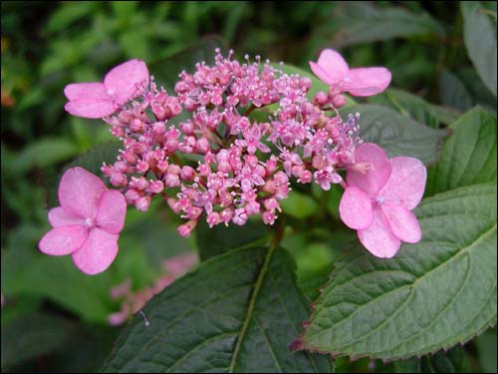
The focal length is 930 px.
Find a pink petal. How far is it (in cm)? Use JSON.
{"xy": [405, 183], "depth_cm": 23.4}
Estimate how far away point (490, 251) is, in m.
0.264
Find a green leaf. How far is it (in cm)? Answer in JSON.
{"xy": [396, 133], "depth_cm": 25.5}
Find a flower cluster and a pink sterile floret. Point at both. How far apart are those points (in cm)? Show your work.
Flower cluster: at (228, 143), depth ≈ 24.3 cm
Pink sterile floret: at (382, 199), depth ≈ 23.1 cm
Difference across the image ≈ 4.1 cm
Depth difference = 24.3 − 23.1 = 1.2 cm
Straight-line distance = √(difference across the image² + depth difference²) = √(4.1² + 1.2²) = 4.3 cm
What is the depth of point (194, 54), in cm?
28.3
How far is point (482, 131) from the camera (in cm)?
28.3
